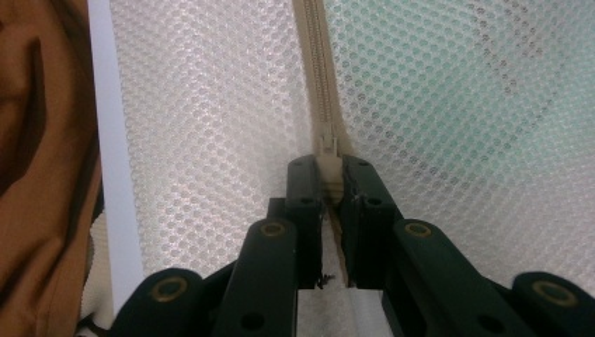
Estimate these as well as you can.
- Quick one: depth of the zipper at 319,69? Reply in plain English.
- 10.7 centimeters.
- Along the viewing direction, how far away is the point at 286,75? Reply in plain English.
- Somewhere near 11.4 centimeters.
- Measured from the camera, is the point at 571,228 farther than the point at 395,278? (Y/N)
- Y
- What depth does the camera see the point at 59,120 at? Reply in plain English.
- Maybe 18.3 centimeters.
- The point at 232,31 and the point at 305,97: which one is nearer to the camera? Reply in plain English.
- The point at 305,97 is closer to the camera.
